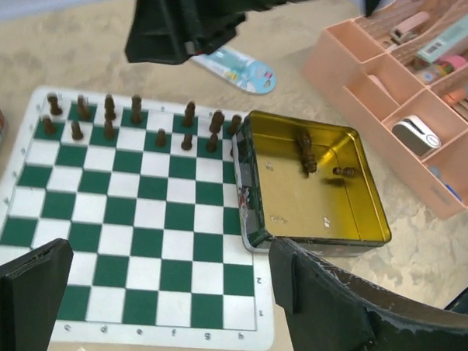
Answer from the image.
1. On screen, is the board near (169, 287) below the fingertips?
Yes.
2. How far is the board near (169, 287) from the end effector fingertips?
~245 mm.
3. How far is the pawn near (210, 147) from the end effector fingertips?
~334 mm.
